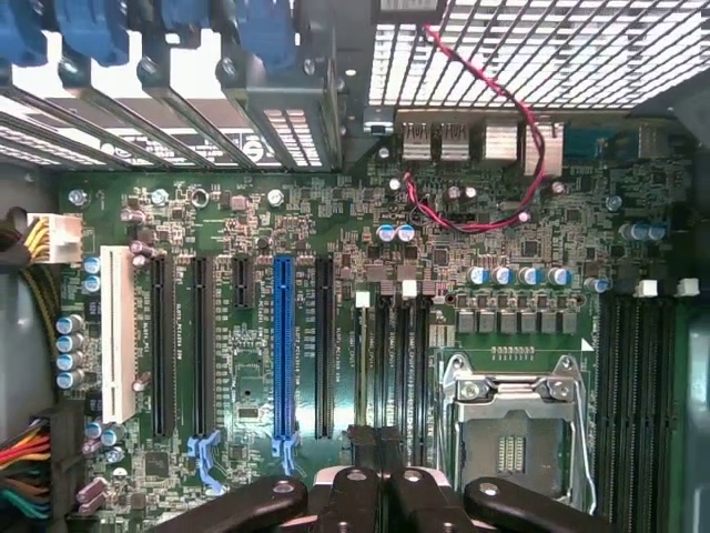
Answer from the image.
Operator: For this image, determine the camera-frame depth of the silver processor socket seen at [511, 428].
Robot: roughly 22.3 cm
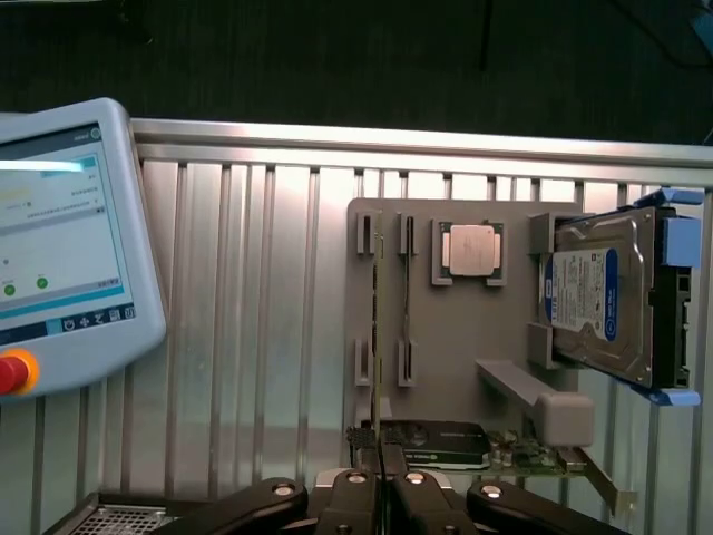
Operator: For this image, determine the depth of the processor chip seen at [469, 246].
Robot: roughly 37.3 cm
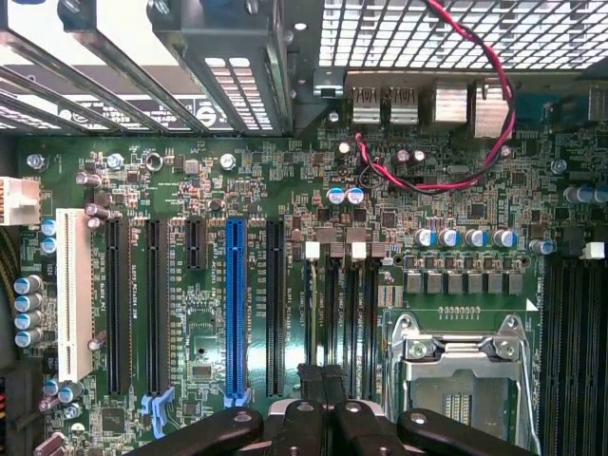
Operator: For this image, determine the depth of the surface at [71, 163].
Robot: roughly 19.5 cm
